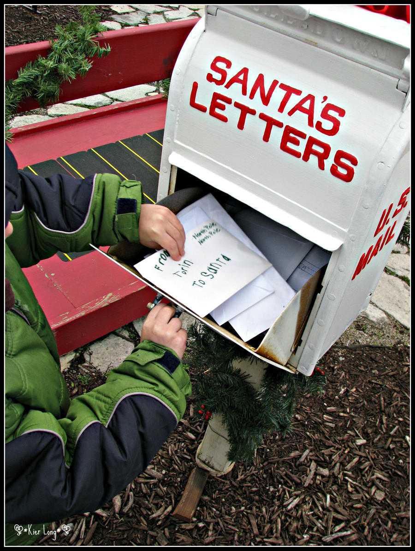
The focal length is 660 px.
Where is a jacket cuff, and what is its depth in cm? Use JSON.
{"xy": [164, 362], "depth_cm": 85.7}
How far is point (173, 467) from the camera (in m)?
1.271
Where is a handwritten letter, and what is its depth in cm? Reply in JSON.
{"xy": [204, 269], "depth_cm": 92.6}
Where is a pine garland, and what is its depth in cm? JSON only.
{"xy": [241, 394], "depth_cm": 103.7}
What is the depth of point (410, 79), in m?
0.744
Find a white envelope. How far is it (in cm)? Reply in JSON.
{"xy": [254, 293], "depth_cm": 91.5}
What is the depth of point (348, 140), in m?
0.791
